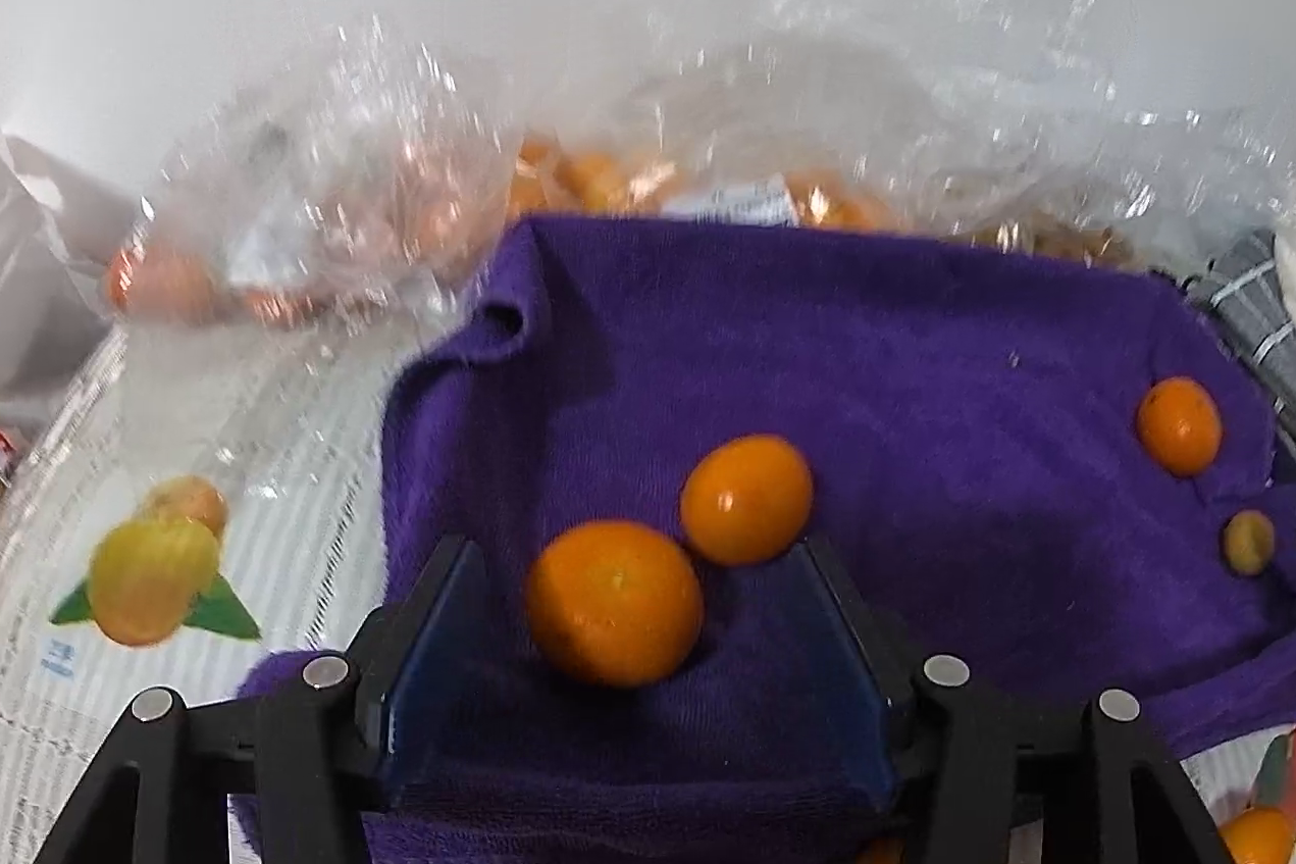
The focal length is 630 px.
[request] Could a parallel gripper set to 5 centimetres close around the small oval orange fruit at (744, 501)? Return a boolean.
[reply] True
